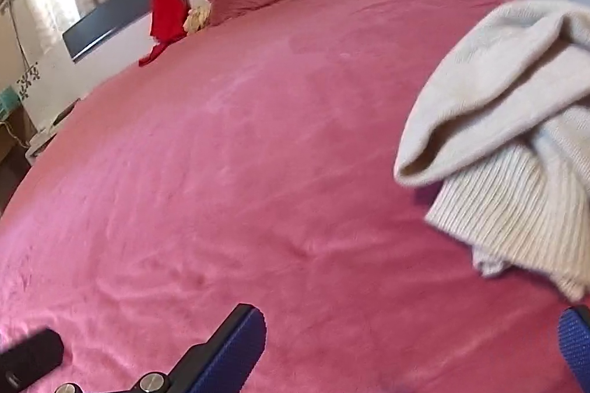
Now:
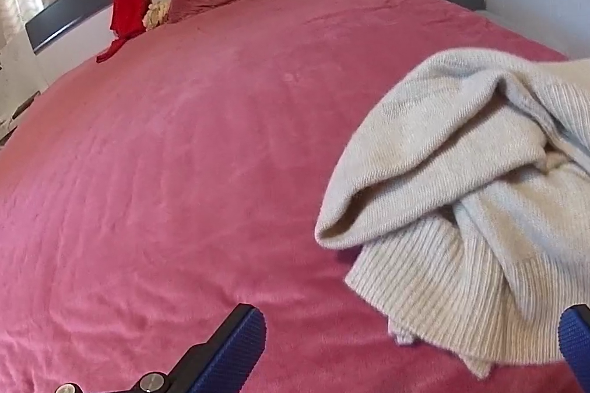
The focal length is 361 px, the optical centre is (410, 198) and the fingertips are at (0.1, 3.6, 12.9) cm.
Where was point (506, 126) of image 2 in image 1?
[576, 59]
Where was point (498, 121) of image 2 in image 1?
[567, 56]
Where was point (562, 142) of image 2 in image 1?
out of view
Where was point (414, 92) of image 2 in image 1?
[484, 40]
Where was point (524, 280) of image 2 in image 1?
out of view
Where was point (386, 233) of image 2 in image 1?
[468, 165]
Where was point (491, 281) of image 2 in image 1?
[577, 199]
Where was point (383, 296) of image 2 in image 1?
[469, 226]
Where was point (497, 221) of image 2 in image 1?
[578, 142]
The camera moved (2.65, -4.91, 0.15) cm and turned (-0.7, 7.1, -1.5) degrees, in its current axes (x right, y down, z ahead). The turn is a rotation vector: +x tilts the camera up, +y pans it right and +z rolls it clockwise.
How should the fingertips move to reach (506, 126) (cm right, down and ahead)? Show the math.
Match in image 1: (576, 59)
Lens distortion: too large to triangulate
Depth ≈ 23.0 cm
Right of the camera ≈ 6.4 cm
Down from the camera ≈ -4.7 cm
From the fingertips = (right, down, depth) − fingertips = (6.4, -4.7, 23.0) − (0.1, 3.6, 12.9) = (6.3, -8.3, 10.1) cm
Between the fingers? no
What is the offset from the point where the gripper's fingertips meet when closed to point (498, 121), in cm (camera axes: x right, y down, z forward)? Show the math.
Match in image 1: (567, 56)
Lens distortion: too large to triangulate
Depth ≈ 23.4 cm
Right of the camera ≈ 5.9 cm
Down from the camera ≈ -5.2 cm
From the fingertips = (right, down, depth) − fingertips = (5.9, -5.2, 23.4) − (0.1, 3.6, 12.9) = (5.8, -8.8, 10.5) cm
Between the fingers? no
